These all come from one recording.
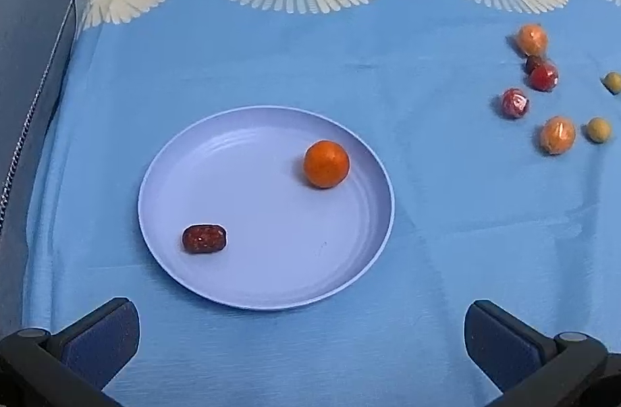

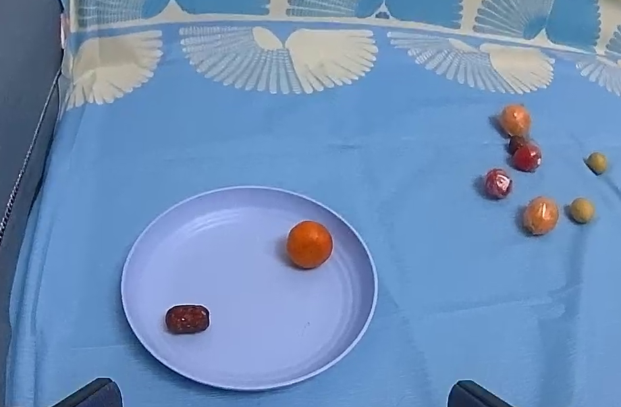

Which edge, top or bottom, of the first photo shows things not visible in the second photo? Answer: Bottom.
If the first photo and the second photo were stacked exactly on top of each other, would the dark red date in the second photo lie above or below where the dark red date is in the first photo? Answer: Below.
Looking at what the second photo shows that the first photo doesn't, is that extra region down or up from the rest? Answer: Up.
